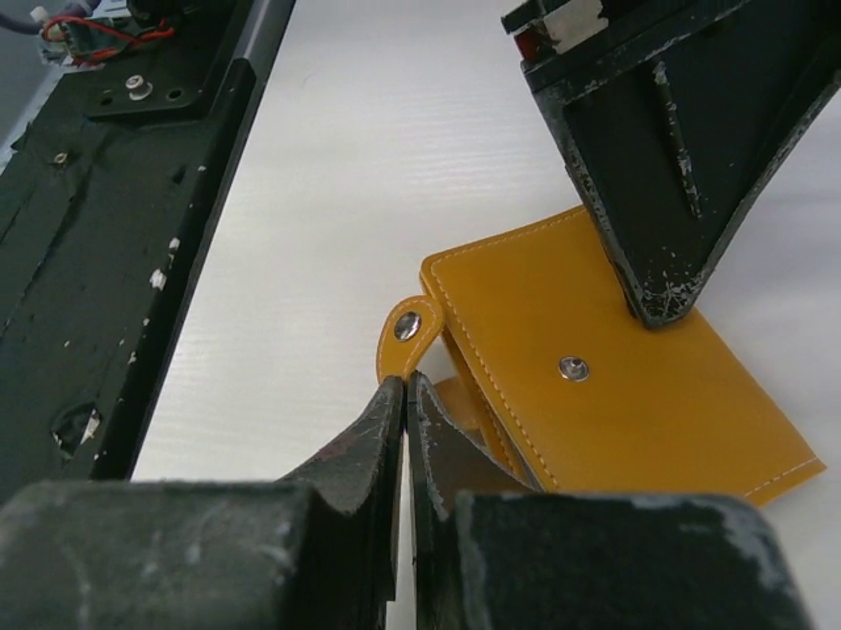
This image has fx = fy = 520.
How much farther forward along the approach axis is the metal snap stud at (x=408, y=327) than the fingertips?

0.7 inches

